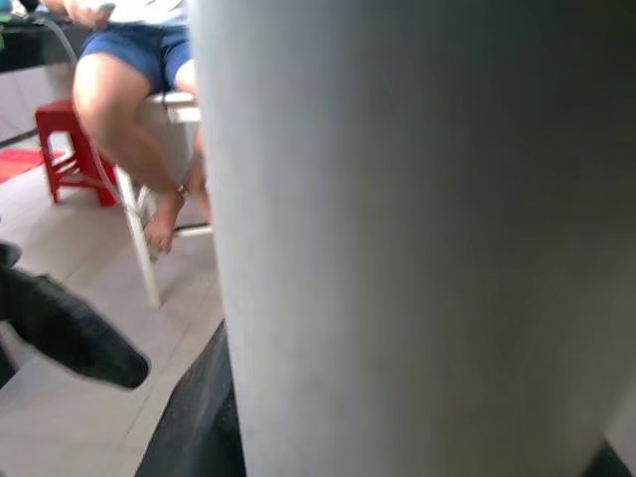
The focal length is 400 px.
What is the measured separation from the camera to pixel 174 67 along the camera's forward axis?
0.88 m

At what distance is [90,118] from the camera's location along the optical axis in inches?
32.69

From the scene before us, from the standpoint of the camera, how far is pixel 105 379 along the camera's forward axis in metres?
0.17

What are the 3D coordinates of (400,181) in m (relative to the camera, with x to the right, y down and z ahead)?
(0.009, -0.006, 0.043)

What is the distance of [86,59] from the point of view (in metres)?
0.83

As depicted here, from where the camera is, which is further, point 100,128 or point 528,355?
point 100,128

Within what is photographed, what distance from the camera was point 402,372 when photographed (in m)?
0.05

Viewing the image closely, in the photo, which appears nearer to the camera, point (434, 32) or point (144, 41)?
point (434, 32)

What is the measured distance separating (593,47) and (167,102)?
37.95 inches

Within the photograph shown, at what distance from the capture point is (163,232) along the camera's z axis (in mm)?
977

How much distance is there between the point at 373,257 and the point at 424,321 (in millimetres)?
11

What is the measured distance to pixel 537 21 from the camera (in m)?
0.04

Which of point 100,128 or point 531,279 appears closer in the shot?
point 531,279

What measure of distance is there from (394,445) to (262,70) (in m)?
0.05

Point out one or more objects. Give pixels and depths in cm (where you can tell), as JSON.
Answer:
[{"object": "red stool", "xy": [70, 149]}, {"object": "leg", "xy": [417, 239], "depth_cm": 4.5}]

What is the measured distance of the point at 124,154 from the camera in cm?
87.4

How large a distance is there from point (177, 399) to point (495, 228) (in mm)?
56

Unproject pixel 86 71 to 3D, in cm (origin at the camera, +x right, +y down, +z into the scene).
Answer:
(-47.4, -33.5, 82.5)
